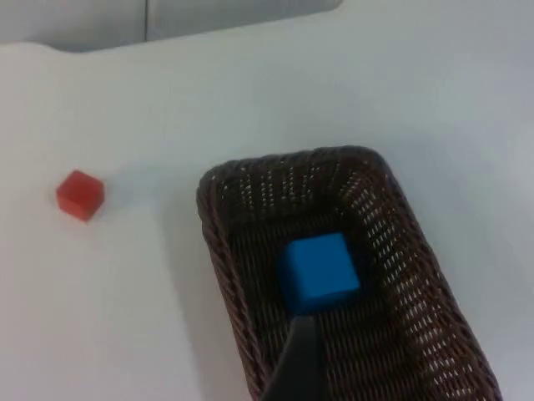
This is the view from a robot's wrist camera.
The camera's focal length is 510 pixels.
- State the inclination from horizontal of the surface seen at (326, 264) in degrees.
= 1
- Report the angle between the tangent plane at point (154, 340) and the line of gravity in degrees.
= 90
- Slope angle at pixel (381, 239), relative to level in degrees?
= 77
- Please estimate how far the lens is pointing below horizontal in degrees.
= 57
